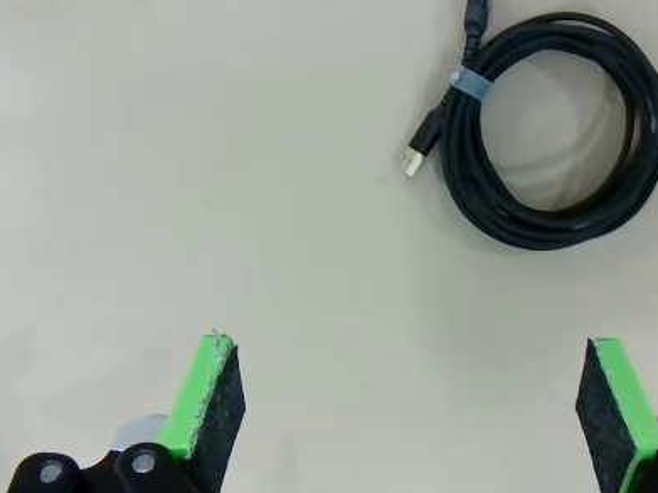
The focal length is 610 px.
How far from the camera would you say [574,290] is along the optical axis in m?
0.320

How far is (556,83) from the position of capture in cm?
29.4

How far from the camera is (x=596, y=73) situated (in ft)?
0.953

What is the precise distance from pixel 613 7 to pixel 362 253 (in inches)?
7.49

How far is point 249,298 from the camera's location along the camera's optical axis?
13.07 inches

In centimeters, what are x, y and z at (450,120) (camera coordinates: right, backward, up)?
(5.9, -28.7, 6.1)

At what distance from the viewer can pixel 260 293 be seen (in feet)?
1.086

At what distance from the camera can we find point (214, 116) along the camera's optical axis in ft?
1.012

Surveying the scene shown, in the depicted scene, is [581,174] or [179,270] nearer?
[581,174]

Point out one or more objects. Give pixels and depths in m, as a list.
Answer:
- coil (564,143): 0.301 m

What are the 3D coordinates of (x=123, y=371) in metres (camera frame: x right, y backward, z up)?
(-0.124, -0.349, -0.076)

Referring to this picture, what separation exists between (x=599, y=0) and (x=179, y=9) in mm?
223

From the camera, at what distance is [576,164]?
0.994 feet

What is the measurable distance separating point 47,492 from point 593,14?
12.36 inches

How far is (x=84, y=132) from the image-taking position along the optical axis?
314 millimetres

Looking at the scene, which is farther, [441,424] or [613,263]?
[441,424]

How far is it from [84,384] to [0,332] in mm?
65
